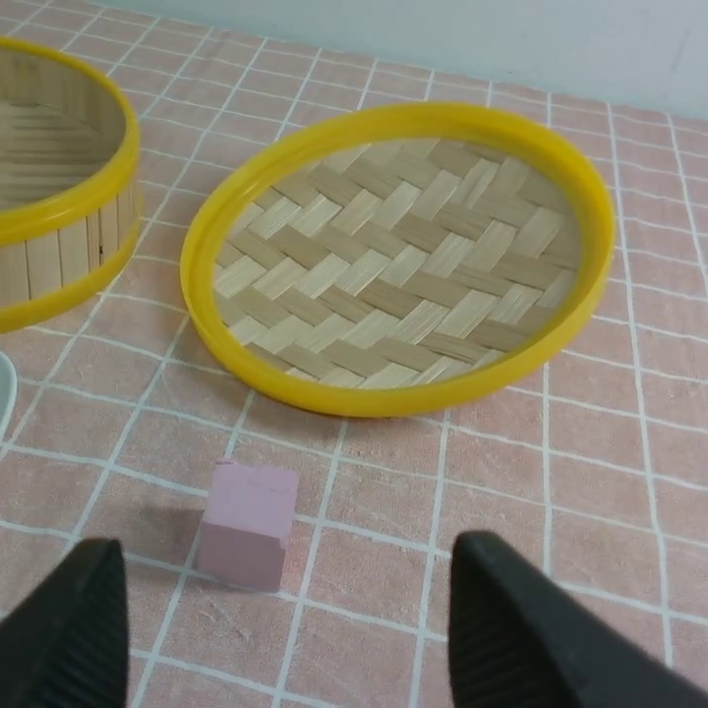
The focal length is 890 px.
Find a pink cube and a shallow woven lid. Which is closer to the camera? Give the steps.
Pink cube: at (246, 524), depth ≈ 33.8 cm
Shallow woven lid: at (399, 257), depth ≈ 49.4 cm
Compare the depths: 33.8 < 49.4
Closer to the camera: pink cube
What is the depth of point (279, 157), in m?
0.540
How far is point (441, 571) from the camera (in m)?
0.372
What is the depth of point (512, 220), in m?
0.478
